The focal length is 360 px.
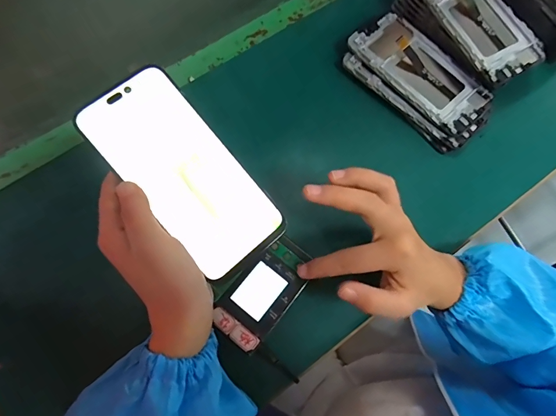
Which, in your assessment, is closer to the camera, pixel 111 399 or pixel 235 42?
pixel 111 399

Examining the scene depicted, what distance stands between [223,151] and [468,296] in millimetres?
234

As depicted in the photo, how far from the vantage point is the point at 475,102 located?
386mm

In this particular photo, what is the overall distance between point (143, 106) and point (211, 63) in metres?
0.18

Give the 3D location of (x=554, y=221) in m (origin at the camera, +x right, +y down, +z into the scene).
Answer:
(0.915, 0.043, 1.200)

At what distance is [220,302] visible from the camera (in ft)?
0.99

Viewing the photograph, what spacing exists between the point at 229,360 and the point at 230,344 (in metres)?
0.01

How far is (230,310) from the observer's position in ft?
0.99

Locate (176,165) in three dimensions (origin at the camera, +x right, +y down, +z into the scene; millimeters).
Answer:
(-74, -31, 263)

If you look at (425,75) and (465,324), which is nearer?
(465,324)

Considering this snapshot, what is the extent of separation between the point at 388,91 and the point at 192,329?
30.8 cm

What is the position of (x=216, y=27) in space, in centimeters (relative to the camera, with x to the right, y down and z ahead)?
(-9.0, -26.5, 53.1)

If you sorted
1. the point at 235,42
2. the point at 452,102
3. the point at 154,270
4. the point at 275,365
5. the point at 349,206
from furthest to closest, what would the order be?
the point at 235,42 → the point at 452,102 → the point at 275,365 → the point at 349,206 → the point at 154,270

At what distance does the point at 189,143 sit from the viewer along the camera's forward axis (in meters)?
0.27

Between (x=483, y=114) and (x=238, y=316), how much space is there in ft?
1.06

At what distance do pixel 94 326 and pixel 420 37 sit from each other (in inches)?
18.27

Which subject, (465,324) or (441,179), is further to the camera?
(441,179)

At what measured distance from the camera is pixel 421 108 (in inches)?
14.95

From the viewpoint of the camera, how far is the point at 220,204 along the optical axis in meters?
0.27

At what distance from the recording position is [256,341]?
29.6 cm

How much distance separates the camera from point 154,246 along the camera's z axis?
0.23 meters

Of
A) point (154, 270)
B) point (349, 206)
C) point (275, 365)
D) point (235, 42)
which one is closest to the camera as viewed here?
point (154, 270)

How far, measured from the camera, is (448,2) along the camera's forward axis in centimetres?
39.3
